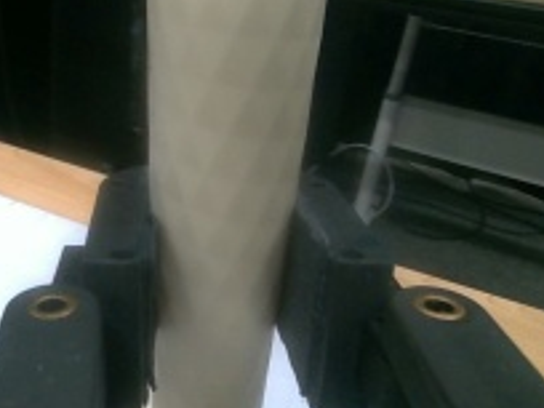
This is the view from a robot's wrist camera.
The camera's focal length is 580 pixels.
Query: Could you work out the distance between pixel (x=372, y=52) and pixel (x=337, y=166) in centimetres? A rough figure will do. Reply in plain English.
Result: That's roughly 36 centimeters.
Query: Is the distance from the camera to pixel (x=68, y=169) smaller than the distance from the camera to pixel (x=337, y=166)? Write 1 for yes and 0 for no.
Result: 1
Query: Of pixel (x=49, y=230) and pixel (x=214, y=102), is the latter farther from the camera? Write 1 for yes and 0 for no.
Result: 0
